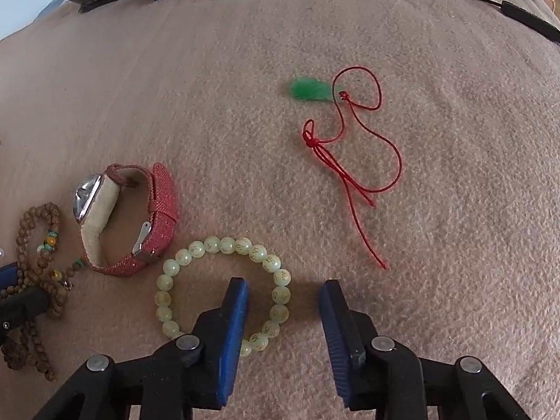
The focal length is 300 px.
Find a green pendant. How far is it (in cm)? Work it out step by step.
Pixel: (305, 88)
Opposite edges: (289, 88), (332, 90)
Span in pixels = √((332 - 289)² + (90 - 88)²) = 43 px
Real span ≈ 2.4 cm
Depth = focal length · real span / span in pixels = 300 · 2.4 / 43 = 16.7 cm
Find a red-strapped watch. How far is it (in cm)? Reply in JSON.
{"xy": [121, 220], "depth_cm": 15.2}
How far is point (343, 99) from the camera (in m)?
0.15
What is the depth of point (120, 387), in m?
0.06
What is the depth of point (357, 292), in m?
0.12
